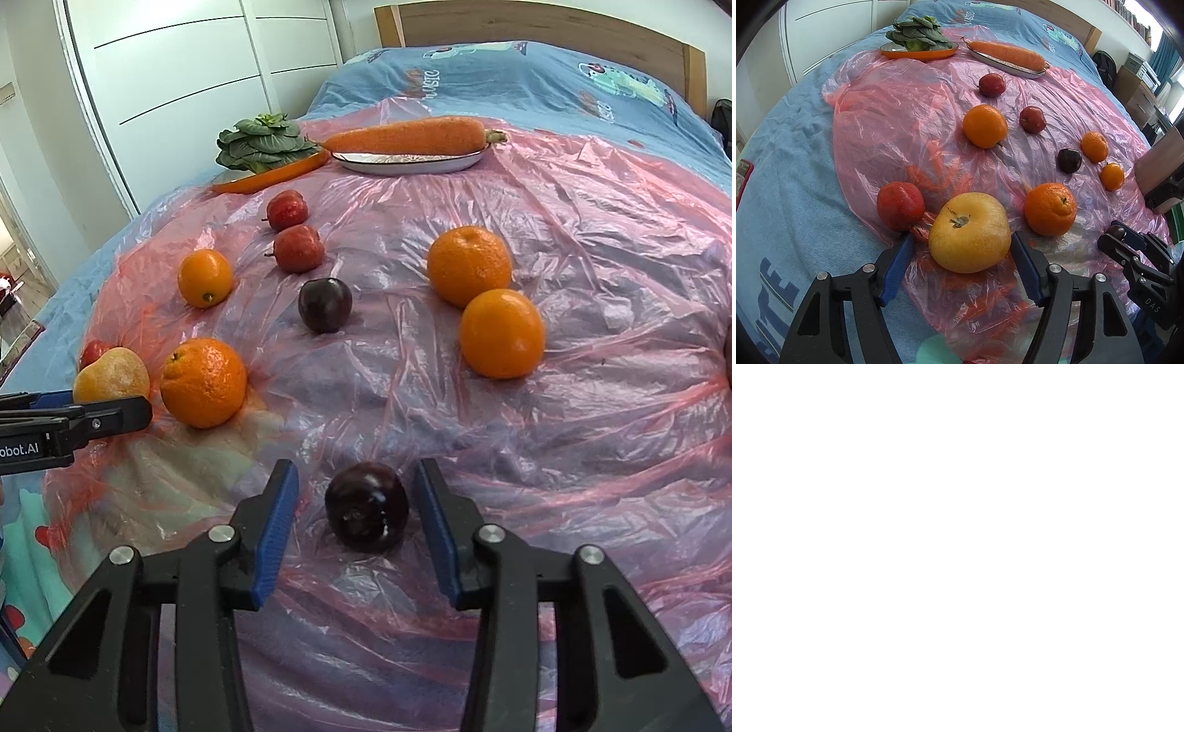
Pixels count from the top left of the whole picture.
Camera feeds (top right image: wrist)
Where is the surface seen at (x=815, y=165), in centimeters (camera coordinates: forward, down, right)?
(11.7, -2.2, -13.7)

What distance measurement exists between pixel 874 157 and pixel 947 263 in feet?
0.31

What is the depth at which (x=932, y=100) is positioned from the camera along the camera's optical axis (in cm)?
15.5

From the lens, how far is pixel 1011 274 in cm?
10.4

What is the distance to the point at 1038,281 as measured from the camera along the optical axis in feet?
0.21

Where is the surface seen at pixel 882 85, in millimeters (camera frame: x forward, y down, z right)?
(157, -121, -90)

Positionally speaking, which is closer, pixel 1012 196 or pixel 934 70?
pixel 1012 196

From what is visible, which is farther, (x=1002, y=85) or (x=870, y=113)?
(x=1002, y=85)

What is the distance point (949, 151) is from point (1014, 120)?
96mm

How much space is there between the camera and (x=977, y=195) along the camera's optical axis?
10.3 centimetres

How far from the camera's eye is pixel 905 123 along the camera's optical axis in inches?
5.38

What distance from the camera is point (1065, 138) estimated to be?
185 mm

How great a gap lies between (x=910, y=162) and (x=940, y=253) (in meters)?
0.07

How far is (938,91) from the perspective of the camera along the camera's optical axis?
0.16m

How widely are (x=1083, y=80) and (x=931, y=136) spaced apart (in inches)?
23.44

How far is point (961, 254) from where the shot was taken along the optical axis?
8.4cm

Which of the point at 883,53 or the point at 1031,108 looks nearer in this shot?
the point at 1031,108
